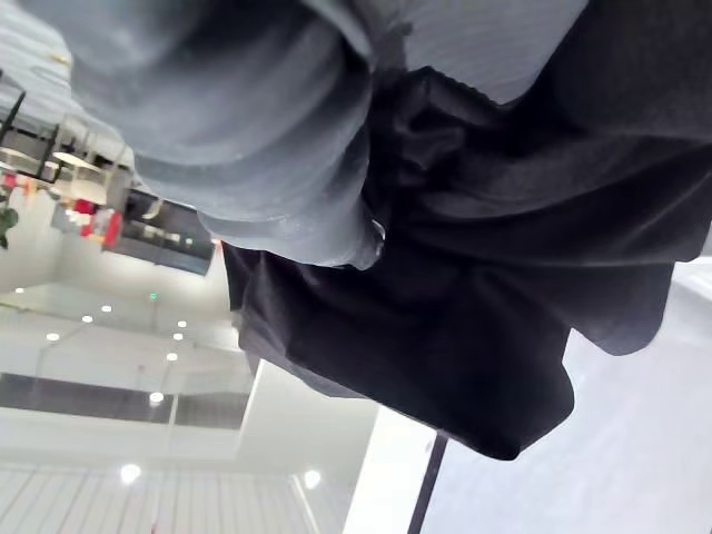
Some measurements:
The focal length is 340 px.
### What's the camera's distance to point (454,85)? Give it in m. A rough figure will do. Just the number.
0.07

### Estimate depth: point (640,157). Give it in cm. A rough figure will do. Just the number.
7

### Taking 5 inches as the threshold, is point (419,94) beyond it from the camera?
no

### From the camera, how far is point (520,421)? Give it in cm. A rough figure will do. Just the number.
9

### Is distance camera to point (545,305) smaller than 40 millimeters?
no

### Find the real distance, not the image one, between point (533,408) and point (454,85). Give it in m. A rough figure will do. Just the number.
0.08

